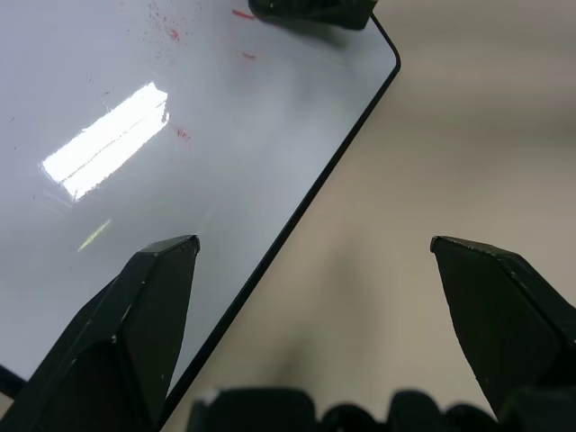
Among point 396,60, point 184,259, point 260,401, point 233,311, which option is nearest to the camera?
point 260,401

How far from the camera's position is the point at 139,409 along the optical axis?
65mm

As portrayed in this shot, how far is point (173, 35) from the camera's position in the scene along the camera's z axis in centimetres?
15.5

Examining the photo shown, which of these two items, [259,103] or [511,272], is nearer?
[511,272]

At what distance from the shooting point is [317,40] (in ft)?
0.683

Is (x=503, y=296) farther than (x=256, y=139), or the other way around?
(x=256, y=139)

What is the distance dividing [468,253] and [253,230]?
0.320 feet

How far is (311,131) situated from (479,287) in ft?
0.447

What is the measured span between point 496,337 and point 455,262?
0.023 m

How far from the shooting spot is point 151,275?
0.069 m

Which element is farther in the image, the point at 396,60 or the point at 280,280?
the point at 396,60

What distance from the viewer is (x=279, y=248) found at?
17.0cm

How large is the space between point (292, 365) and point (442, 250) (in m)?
0.081

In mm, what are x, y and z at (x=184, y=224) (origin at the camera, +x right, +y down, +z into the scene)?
(-42, 3, 143)

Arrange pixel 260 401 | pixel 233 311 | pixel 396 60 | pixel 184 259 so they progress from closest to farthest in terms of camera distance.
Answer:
pixel 260 401 < pixel 184 259 < pixel 233 311 < pixel 396 60

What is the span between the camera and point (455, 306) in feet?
0.298

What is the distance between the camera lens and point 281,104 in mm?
187

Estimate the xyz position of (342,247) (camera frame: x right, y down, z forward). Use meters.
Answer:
(0.027, 0.015, 0.178)

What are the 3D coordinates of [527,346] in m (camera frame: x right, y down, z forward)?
(0.044, 0.024, 0.064)

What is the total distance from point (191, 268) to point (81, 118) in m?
0.074

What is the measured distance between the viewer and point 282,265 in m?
0.167

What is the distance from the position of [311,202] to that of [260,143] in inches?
1.59

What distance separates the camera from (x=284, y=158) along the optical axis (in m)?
0.182
